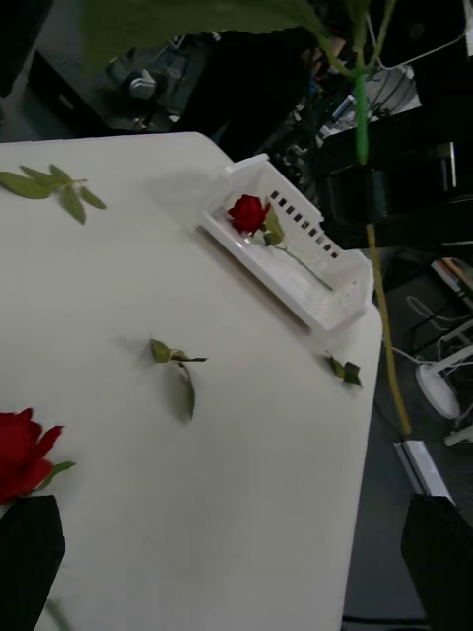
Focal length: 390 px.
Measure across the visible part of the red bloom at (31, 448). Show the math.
True span ≈ 6.4 cm
Edge pixels: (31, 409), (31, 491)
Span in pixels = 491 - 409 = 82 px
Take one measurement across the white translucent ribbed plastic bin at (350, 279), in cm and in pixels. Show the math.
True span ≈ 36.4 cm
Edge pixels: (219, 175), (359, 317)
Span in pixels = √((359 - 219)² + (317 - 175)²) = 199 px
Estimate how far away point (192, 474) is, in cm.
41.7
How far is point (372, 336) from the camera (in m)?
0.942
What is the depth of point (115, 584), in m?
0.313
